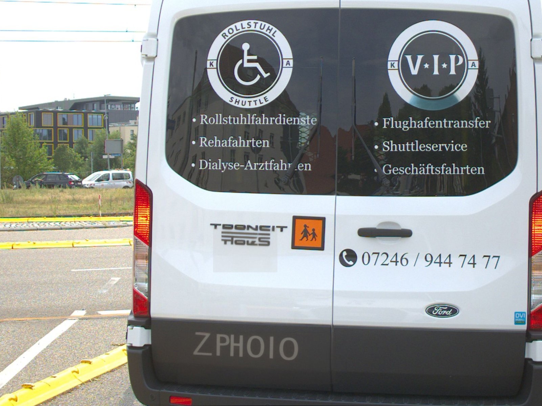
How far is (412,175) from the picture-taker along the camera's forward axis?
16.9 feet

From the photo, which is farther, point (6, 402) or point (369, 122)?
point (6, 402)

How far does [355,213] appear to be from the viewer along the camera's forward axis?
5.06 m

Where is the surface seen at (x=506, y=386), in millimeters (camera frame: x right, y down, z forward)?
(1012, 785, 4985)

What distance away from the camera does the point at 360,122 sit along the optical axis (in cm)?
504

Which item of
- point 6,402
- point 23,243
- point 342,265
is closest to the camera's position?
point 342,265

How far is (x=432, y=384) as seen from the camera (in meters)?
4.99

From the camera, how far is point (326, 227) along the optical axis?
5.09 m

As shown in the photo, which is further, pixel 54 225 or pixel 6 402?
pixel 54 225

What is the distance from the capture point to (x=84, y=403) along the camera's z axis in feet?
24.5

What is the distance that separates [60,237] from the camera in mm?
22269

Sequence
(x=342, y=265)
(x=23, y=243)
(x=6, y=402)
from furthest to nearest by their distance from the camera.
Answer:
(x=23, y=243)
(x=6, y=402)
(x=342, y=265)

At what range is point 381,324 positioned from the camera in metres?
4.98

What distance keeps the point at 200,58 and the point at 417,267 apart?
1.36m

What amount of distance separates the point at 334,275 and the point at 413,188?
1.68 ft

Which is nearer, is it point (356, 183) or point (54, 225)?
point (356, 183)

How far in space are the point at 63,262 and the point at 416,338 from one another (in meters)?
12.6

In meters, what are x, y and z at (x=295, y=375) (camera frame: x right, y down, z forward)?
(0.11, 0.77, 5.20)

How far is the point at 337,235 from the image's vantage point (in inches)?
198

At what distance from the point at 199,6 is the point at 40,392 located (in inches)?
123

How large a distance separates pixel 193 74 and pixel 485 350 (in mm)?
1774

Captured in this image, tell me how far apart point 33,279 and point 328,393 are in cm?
1031

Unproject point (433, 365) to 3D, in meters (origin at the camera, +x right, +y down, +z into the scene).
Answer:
(0.70, 0.70, 5.02)
